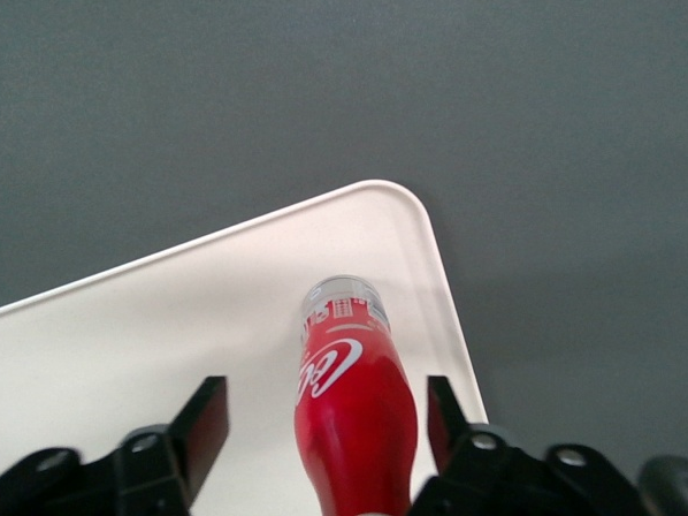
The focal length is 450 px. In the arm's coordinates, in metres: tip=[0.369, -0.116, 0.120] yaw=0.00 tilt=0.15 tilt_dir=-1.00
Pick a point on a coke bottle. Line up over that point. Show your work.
Coke bottle: pixel (353, 418)
Going straight down, the gripper lands at: (321, 392)
Offset right in the picture ≈ 0.010 m
Offset up in the picture ≈ 0.002 m
Picture right, in the arm's axes = (cos(yaw), sin(yaw)) = (cos(0.00), sin(0.00)) = (1.000, 0.000)
Picture up, in the arm's axes = (-sin(yaw), cos(yaw)) = (0.000, 1.000)
Move = offset right × picture right + offset up × picture up = 0.010 × (1.000, 0.000) + 0.002 × (0.000, 1.000) = (0.010, 0.002) m
Goal = tip + move = (0.369, -0.116) + (0.010, 0.002) = (0.379, -0.114) m
Distance to move = √(0.010² + 0.002²) = 0.010 m
Lined up before the move (within 0.02 m)? 0.010 < 0.02, so yes
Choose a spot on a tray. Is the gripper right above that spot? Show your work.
Tray: pixel (150, 321)
Going straight down, the gripper lands at: (321, 392)
Offset right in the picture ≈ -0.105 m
Offset up in the picture ≈ -0.026 m (measured in the arm's xy plane; from this camera angle, the point appears above the landing spot)
Picture right, in the arm's axes = (cos(yaw), sin(yaw)) = (cos(0.00), sin(0.00)) = (1.000, 0.000)
Picture up, in the arm's axes = (-sin(yaw), cos(yaw)) = (0.000, 1.000)
Move = offset right × picture right + offset up × picture up = -0.105 × (1.000, 0.000) + (-0.026) × (0.000, 1.000) = (-0.105, -0.026) m
Goal = tip + move = (0.369, -0.116) + (-0.105, -0.026) = (0.264, -0.142) m
Distance to move = √((-0.105)² + (-0.026)²) = 0.108 m
Lined up (within 0.02 m)? 0.108 ≥ 0.02, so no
